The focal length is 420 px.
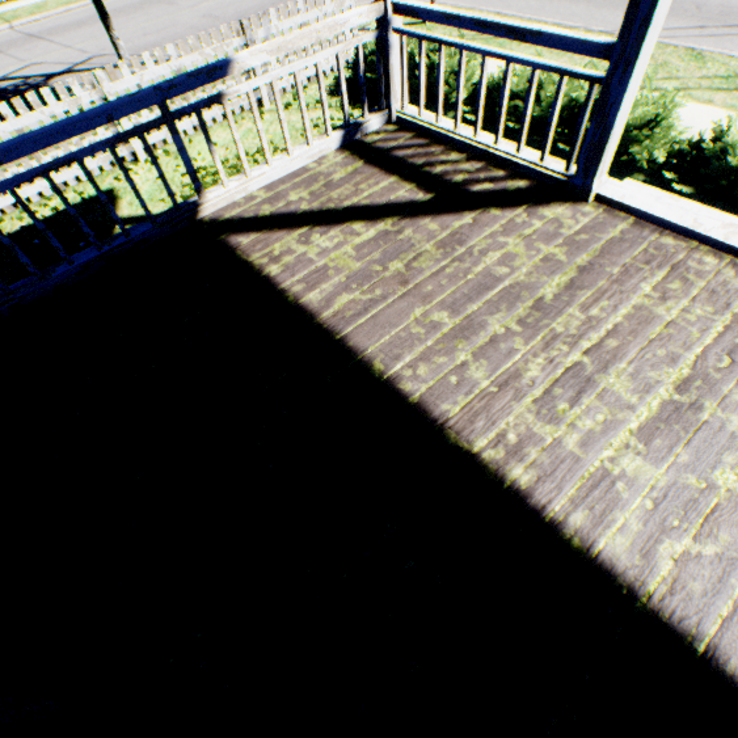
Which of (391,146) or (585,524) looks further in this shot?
(391,146)

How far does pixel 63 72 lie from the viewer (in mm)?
10381

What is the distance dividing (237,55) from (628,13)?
116 inches

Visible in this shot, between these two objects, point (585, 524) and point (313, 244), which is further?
point (313, 244)

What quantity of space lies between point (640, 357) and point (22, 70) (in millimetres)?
15341

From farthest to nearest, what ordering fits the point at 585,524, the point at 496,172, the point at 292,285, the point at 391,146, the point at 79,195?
the point at 79,195 > the point at 391,146 > the point at 496,172 > the point at 292,285 > the point at 585,524

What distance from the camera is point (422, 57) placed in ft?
14.0

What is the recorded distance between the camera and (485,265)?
3.36m

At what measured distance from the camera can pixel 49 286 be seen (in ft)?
11.7

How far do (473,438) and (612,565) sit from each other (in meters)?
0.89

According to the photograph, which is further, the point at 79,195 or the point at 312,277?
the point at 79,195

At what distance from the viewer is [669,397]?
251 centimetres

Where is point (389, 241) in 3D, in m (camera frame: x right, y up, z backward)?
(0.18, 1.10, -3.64)

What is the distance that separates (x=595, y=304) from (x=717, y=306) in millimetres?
780

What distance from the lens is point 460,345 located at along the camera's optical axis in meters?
2.89

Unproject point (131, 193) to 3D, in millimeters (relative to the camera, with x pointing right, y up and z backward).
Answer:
(-3690, 2731, -6540)

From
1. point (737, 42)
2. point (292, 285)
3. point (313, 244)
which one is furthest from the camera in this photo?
point (737, 42)

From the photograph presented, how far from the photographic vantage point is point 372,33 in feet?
14.0

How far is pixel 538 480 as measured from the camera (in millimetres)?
2280

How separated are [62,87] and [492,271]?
6781 millimetres

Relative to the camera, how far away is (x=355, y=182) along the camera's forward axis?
4264 millimetres

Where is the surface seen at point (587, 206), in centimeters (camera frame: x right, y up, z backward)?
(190, 141, -369)

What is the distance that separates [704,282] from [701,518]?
1818 millimetres
